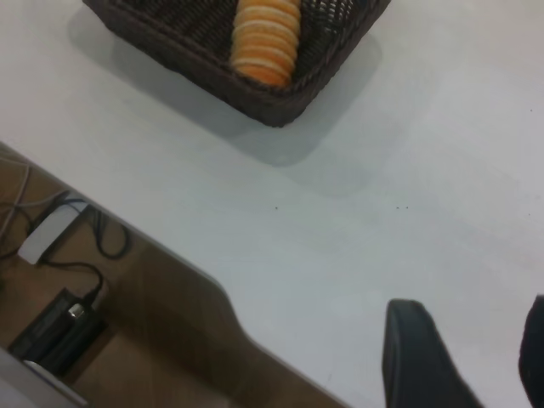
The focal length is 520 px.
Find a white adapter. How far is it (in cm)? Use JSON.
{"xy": [47, 233], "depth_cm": 128.1}
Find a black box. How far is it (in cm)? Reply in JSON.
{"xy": [59, 323], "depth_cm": 114.3}
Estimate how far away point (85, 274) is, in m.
1.25
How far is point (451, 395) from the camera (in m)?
0.09
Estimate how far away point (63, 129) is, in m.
0.49
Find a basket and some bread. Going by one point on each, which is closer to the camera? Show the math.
Basket: at (280, 110), depth ≈ 42.1 cm
Bread: at (265, 38), depth ≈ 47.5 cm
Compare the depths: 42.1 < 47.5
Closer: basket
